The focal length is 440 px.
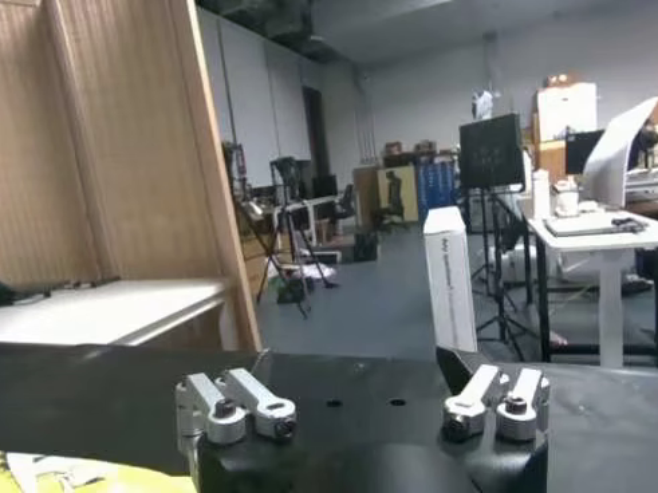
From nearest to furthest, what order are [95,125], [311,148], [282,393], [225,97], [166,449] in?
[166,449]
[282,393]
[95,125]
[225,97]
[311,148]

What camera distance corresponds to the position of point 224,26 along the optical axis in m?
6.091

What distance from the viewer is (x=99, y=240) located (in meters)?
1.950

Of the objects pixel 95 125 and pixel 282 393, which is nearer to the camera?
pixel 282 393

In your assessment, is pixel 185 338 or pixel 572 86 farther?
pixel 572 86

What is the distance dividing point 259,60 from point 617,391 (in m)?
6.944

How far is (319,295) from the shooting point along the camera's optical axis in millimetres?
4044

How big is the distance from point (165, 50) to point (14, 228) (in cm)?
112.5

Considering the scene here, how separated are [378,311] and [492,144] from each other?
1.671 metres

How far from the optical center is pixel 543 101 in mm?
6448

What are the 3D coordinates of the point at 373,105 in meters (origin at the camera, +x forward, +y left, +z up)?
(7.146, -0.713, 2.273)

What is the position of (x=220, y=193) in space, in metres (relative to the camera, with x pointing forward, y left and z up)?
(1.312, 0.320, 0.156)

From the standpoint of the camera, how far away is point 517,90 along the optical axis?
675.6 centimetres

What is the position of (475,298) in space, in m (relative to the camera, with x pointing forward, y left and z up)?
(3.425, -1.140, -0.403)

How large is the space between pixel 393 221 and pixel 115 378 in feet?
21.269

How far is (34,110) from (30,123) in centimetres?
6.9

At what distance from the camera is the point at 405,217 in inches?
275.84

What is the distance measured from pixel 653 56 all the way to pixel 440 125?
3.069 meters

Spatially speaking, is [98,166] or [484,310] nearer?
[98,166]

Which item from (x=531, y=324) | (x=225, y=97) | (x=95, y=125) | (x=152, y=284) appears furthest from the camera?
(x=225, y=97)

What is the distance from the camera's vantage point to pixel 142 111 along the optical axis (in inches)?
67.22

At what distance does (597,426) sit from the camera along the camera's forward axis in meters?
0.433

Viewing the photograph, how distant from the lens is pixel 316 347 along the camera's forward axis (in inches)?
111.91
